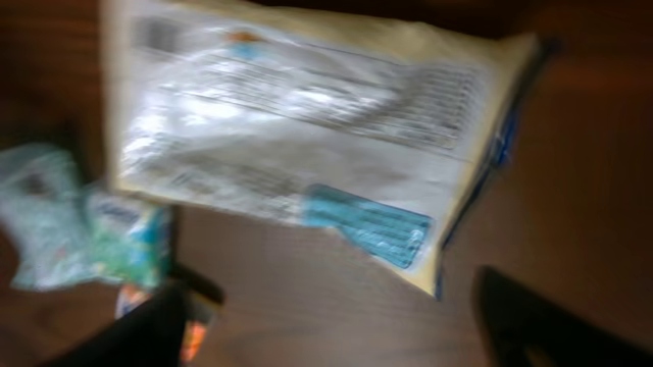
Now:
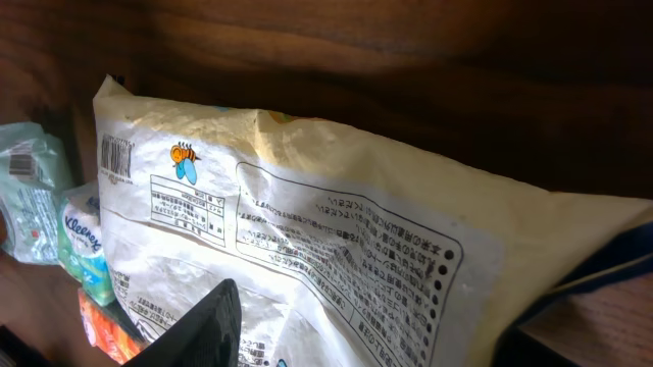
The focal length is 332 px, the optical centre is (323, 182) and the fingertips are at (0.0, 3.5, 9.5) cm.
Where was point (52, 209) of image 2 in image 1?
[78, 220]
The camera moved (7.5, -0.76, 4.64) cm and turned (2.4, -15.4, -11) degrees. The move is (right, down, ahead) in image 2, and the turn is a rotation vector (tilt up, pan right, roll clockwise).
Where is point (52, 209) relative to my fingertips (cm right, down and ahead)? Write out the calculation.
In image 1: (78, 220)
Lens distortion: small
With the camera's turn undone = (78, 220) rotated by (-2.4, 15.4, 11) degrees = (191, 195)
Parallax in x = 191 - 52 = 139 px
Pixels from centre = 191 - 323 = -132 px
Depth = (focal length × move right - pixels from centre × move ahead) / parallax = (332 × 7.5 - (-132) × 4.64) / 139 = (2490 - (-612.48)) / 139 = 3102.48 / 139 = 22.3 cm
Right of the camera ≈ -18.4 cm
Down from the camera ≈ 1.9 cm
Offset = (right, down, depth) - fingertips = (-18.4, 1.9, 22.3) - (0.0, 3.5, 9.5) = (-18.4, -1.6, 12.8) cm
Between the fingers? no
